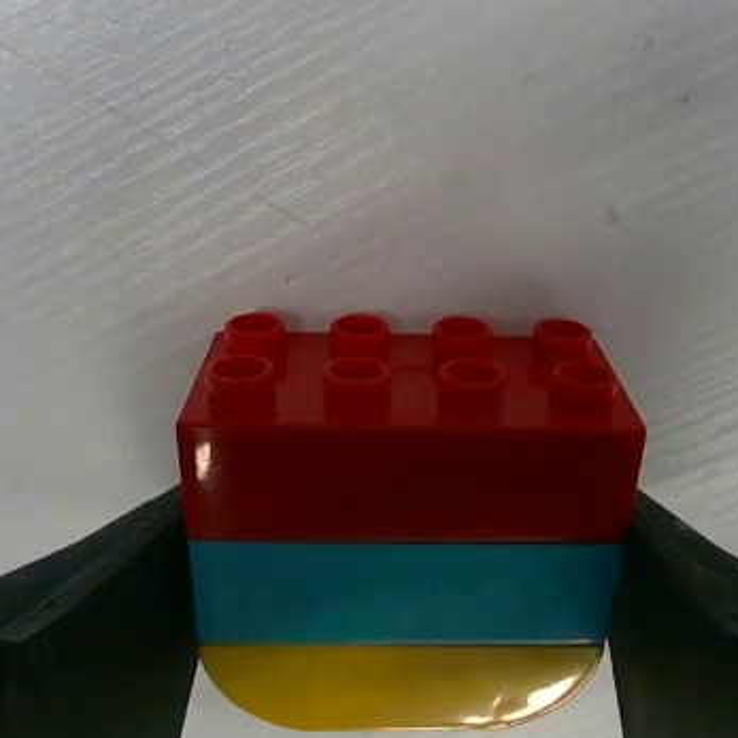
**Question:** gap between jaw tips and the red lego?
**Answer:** ~4.4cm

